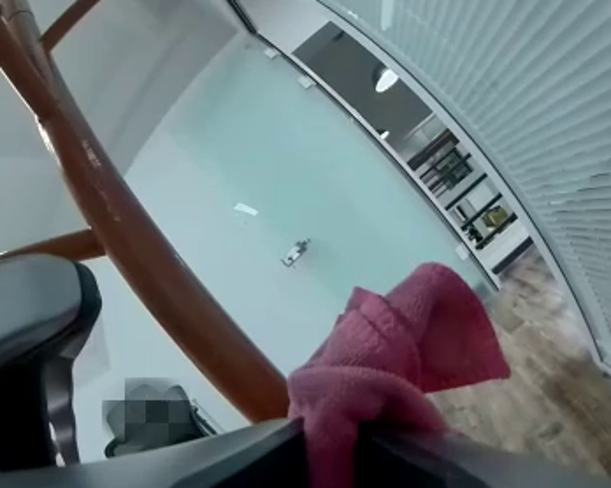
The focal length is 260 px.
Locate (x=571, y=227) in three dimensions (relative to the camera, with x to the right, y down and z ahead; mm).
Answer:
(487, -51, 358)

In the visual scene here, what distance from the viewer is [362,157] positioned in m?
1.328

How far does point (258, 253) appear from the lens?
1.488 meters

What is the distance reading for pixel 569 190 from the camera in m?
0.313

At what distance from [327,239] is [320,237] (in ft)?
0.126

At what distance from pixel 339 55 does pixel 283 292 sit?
2.864m

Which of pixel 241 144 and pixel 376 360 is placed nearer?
pixel 376 360

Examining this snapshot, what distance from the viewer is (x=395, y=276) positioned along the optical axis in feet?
4.291

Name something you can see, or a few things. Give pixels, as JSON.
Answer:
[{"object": "pole", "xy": [129, 239]}, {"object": "cloth", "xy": [383, 371]}]

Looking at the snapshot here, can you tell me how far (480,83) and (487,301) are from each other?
1.166m

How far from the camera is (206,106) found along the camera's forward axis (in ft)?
5.031

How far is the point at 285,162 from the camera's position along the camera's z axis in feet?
4.678

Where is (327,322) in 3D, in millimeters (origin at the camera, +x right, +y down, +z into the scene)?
(118, 429, 1411)

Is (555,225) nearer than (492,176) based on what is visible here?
Yes

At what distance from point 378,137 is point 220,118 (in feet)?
2.979

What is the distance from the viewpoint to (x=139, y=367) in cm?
174.8

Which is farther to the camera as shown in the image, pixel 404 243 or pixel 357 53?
pixel 357 53

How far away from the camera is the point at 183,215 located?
5.252 feet
